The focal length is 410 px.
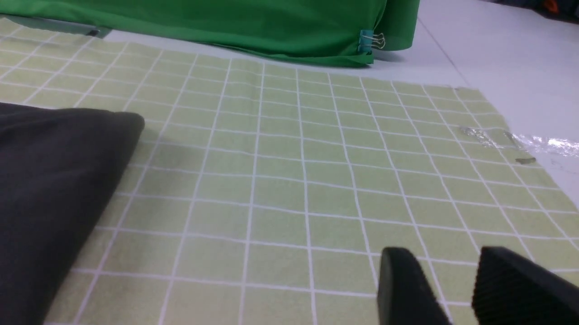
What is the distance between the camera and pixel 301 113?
49.6 centimetres

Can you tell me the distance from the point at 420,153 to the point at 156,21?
0.441 m

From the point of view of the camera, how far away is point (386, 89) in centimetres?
59.3

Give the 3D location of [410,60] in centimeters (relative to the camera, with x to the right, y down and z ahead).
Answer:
(19.5, -19.1, 71.3)

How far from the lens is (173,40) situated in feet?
2.063

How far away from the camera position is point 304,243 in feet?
1.062

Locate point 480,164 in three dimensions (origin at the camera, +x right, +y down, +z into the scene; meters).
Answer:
(0.204, -0.007, 0.461)

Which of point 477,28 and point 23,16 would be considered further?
point 477,28

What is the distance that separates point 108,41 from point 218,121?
24.7 centimetres

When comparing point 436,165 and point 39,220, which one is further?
point 436,165

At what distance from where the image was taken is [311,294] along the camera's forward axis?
11.27 inches

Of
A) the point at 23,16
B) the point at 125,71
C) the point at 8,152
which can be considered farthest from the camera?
the point at 23,16

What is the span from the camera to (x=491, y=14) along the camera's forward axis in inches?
43.37

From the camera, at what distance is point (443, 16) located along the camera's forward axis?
1.001 metres

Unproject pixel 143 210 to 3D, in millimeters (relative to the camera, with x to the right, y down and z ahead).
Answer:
(-122, 32, 325)

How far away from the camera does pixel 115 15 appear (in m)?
0.623

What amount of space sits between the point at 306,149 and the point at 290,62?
0.792ft

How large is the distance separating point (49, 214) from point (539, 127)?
58.2 cm

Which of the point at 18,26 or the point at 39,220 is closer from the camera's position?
the point at 39,220

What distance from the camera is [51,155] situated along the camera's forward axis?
0.341 m

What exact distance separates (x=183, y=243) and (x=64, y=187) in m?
0.102

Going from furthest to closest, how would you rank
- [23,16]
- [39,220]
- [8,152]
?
1. [23,16]
2. [8,152]
3. [39,220]

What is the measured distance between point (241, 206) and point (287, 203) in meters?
0.040
